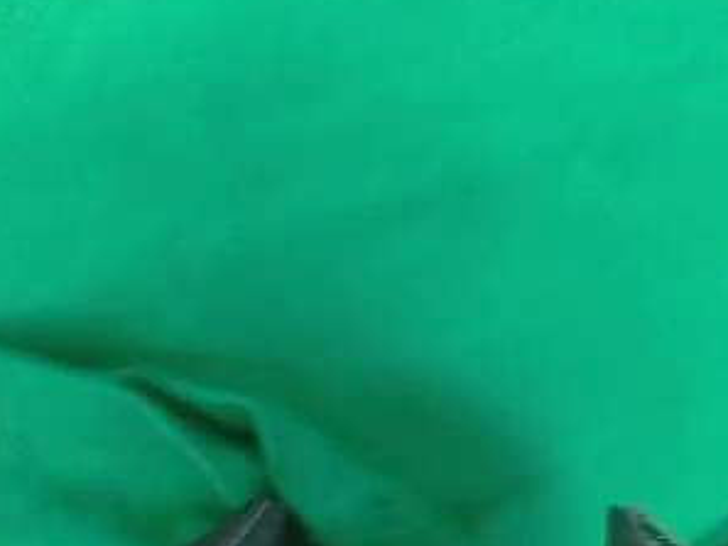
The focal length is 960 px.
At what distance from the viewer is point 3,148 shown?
15.2 centimetres

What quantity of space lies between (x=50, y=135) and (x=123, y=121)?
11mm

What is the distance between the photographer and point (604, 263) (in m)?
0.165

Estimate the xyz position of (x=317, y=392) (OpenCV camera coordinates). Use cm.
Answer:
(-0.8, 2.0, 16.3)

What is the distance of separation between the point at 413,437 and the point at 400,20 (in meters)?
0.069

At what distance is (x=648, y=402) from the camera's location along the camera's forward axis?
0.169m

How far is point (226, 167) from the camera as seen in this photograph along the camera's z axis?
15.6 centimetres

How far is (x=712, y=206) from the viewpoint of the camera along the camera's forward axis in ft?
0.544

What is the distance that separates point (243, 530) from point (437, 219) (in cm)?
6.1

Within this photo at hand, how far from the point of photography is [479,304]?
16.4 cm

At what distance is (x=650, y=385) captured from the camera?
169mm

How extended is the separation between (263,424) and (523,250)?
0.053 meters

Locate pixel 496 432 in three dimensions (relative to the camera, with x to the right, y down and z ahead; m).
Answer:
(0.024, 0.028, 0.167)

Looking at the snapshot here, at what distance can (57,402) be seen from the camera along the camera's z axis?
15.8cm

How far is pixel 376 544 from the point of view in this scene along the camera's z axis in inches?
6.44

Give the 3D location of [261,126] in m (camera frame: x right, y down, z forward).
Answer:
(-0.016, -0.023, 0.156)
